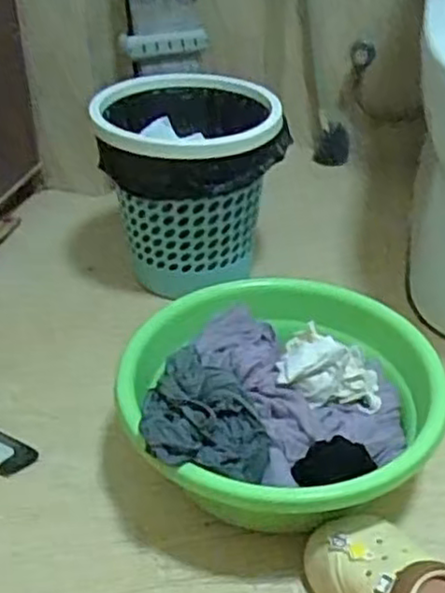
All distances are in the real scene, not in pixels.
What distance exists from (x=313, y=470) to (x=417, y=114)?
83.6 cm

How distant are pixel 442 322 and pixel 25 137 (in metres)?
0.754

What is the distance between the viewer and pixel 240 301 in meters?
0.887

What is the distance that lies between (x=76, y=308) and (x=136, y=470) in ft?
1.223

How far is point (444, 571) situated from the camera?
603 millimetres

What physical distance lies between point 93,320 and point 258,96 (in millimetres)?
423

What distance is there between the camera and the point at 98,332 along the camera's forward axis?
3.492 ft

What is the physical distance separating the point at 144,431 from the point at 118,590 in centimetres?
17.5

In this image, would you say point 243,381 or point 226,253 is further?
point 226,253

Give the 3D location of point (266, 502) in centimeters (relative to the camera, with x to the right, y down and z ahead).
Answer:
(4.1, 19.2, 63.5)

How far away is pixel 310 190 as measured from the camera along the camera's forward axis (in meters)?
1.343

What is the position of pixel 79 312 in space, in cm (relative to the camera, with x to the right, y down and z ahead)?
(-21.9, 2.6, 109.3)

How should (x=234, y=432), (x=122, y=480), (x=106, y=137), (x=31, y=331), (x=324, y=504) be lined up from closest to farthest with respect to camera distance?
(x=324, y=504) < (x=234, y=432) < (x=122, y=480) < (x=106, y=137) < (x=31, y=331)

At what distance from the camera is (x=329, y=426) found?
734 millimetres

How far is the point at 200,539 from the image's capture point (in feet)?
2.413

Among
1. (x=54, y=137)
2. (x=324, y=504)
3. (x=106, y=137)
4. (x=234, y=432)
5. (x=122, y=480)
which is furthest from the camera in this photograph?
(x=54, y=137)

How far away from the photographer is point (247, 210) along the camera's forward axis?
3.305 ft

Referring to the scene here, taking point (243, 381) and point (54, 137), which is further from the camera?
point (54, 137)

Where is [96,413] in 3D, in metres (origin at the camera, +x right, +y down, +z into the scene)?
(-0.161, 0.151, 0.894)

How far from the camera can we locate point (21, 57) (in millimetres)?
1121

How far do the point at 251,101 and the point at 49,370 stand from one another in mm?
509

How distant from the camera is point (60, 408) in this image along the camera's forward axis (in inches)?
35.31

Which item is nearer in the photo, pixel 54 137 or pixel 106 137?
pixel 106 137
